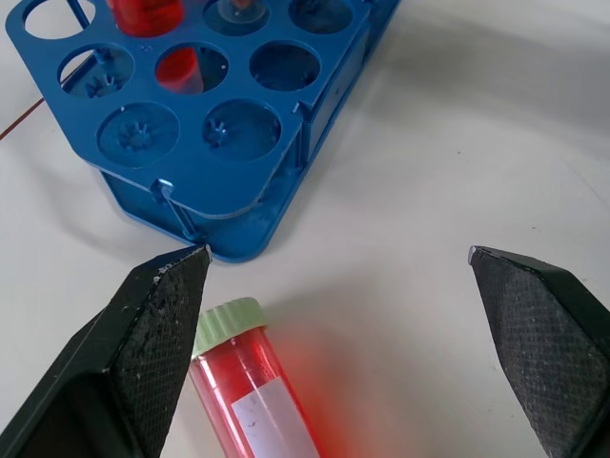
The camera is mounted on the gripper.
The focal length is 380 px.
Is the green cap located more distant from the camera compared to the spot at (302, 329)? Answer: no
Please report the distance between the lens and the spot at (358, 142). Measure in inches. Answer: about 7.5 inches
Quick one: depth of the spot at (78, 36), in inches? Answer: about 5.7 inches
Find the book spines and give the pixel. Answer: I can't spot any book spines.
